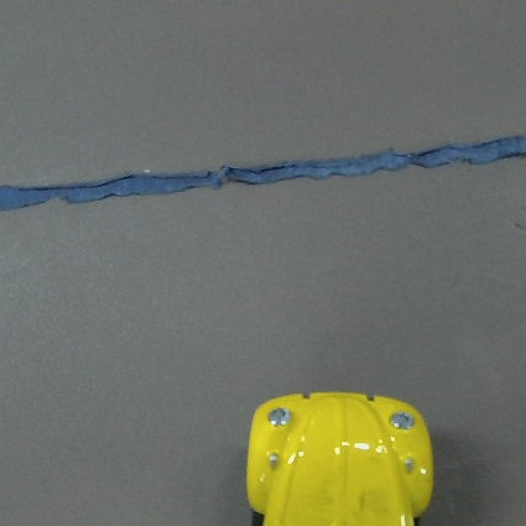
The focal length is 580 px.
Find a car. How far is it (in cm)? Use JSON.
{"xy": [338, 461], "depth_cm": 13.4}
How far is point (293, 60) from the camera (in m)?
0.212
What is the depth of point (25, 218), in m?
0.208
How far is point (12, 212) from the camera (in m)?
0.209
